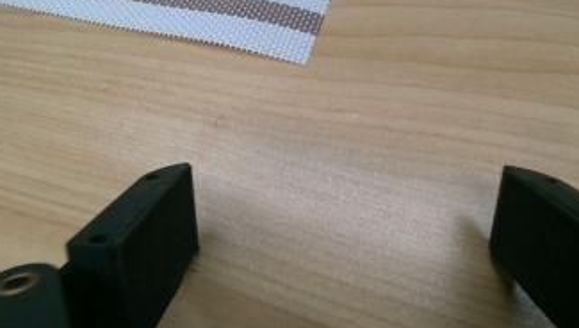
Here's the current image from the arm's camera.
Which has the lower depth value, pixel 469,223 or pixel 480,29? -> pixel 469,223
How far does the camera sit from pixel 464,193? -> about 4 in
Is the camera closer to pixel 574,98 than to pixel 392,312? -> nope
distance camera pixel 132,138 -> about 5 in
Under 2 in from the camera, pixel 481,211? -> nope
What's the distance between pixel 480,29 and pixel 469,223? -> about 3 in
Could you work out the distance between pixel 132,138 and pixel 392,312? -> about 4 in
